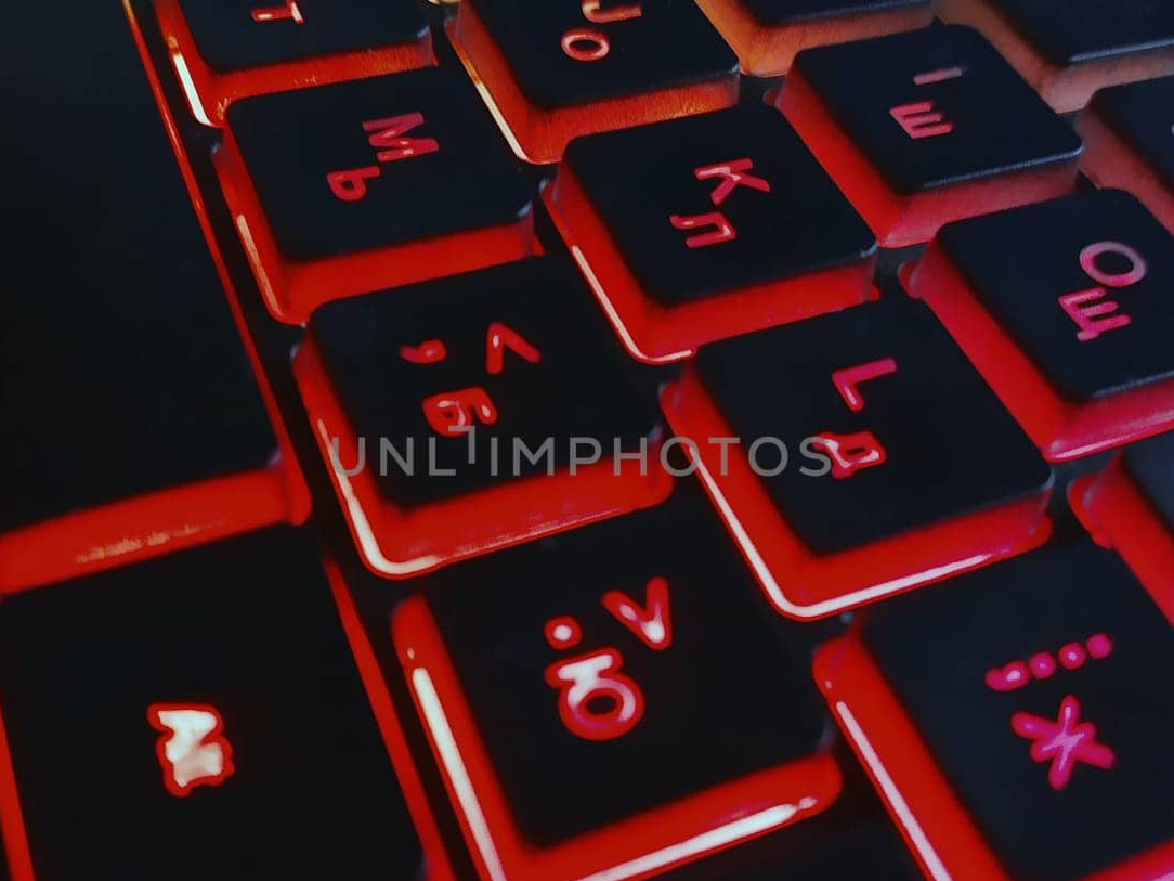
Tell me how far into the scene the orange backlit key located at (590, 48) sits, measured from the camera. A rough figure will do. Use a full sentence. The orange backlit key located at (590, 48) lies at roughly 99 millimetres from the camera.
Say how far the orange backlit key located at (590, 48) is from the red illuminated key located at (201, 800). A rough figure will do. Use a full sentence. The direct distance between the orange backlit key located at (590, 48) and the red illuminated key located at (201, 800) works out to 49 millimetres.
